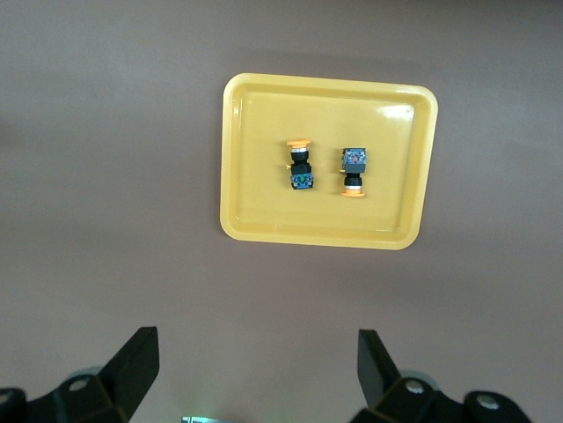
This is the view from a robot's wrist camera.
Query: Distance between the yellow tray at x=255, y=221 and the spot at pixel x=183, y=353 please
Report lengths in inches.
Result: 11.6 in
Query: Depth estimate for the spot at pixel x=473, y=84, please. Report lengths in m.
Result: 0.544 m
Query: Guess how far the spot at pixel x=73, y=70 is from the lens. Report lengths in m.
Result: 0.536 m
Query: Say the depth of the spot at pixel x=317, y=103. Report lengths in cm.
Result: 55.0 cm
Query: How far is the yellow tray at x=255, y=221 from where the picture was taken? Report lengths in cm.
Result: 59.3 cm
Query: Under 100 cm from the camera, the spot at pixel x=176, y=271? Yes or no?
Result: Yes
